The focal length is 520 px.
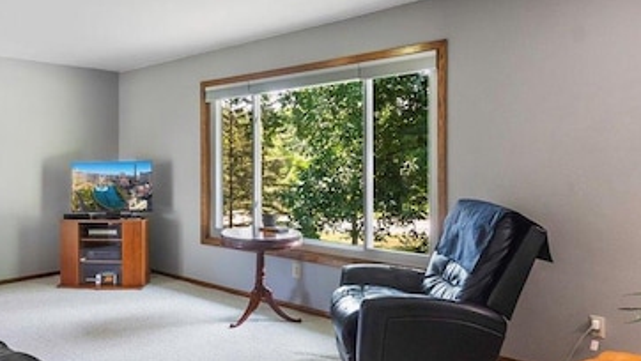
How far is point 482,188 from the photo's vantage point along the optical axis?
11.3 feet

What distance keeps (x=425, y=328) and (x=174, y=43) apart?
10.5 ft

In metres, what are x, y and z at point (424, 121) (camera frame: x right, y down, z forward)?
(0.69, -0.42, 3.79)

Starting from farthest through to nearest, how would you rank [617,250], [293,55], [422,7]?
[293,55] > [422,7] > [617,250]

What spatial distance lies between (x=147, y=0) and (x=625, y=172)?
291cm

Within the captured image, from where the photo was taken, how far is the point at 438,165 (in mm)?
3636

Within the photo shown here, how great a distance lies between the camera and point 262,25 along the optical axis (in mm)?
4043

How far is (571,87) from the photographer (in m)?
3.13

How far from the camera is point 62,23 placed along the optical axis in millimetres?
3680

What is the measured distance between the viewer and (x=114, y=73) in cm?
576

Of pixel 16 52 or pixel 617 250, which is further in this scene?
pixel 16 52

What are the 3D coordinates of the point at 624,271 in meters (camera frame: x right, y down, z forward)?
(1.53, 0.46, 3.04)

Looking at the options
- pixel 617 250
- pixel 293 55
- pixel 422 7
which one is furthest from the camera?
pixel 293 55

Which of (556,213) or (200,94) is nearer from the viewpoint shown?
(556,213)

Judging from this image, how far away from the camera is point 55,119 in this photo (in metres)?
5.23

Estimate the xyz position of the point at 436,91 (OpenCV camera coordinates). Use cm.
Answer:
(74, -60, 362)

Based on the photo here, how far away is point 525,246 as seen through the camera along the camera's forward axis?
275 cm

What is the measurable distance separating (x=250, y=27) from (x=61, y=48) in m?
1.91

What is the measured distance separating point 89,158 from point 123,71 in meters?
1.08

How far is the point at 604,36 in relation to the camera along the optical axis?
302 cm

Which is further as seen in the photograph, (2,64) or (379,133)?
(2,64)

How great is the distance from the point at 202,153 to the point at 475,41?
2676 millimetres

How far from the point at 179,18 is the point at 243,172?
1646 millimetres
